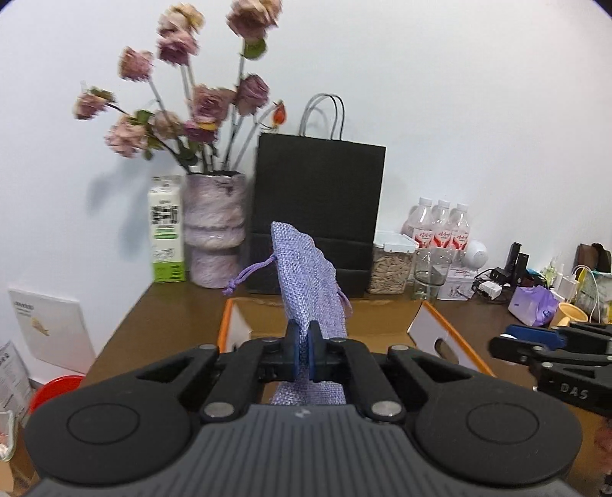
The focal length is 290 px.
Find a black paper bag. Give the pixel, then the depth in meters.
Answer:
(318,214), 0.567 meters

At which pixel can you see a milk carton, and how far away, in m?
(166, 233), 0.565 m

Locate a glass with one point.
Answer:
(430, 273)

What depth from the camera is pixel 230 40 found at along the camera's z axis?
0.515 meters

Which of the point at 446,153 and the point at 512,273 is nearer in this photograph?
the point at 446,153

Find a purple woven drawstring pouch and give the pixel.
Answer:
(306, 279)

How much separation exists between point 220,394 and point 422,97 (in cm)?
75.4

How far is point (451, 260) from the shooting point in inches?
26.86

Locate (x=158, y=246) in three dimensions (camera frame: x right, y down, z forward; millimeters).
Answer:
(-318, -20, 566)

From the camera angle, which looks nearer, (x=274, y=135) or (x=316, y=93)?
(x=274, y=135)

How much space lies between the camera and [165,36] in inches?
12.63

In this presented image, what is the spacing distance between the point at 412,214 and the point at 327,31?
0.509 metres

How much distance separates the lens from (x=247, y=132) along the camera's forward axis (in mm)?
594

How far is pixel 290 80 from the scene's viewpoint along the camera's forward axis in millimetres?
566

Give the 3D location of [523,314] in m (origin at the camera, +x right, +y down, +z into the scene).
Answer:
(0.533, 0.141, 0.532)

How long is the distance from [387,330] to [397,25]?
725 millimetres

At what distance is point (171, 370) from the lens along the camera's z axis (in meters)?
0.078

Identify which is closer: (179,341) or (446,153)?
(179,341)

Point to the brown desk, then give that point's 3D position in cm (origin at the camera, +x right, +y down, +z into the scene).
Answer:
(161,317), at (-26.1, 11.3, 46.7)

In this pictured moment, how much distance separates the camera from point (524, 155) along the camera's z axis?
2.149 ft

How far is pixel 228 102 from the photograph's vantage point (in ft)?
1.358

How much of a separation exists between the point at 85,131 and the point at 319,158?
0.638 meters

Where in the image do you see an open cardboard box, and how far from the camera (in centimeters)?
(379, 322), 47.1 centimeters
